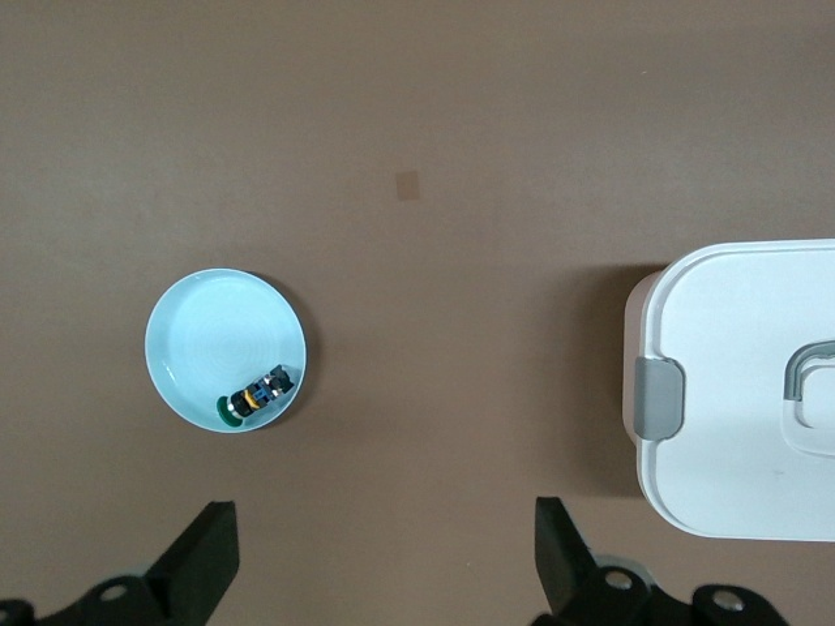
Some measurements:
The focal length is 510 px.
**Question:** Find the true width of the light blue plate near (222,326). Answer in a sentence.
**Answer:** It measures about 18.5 cm.

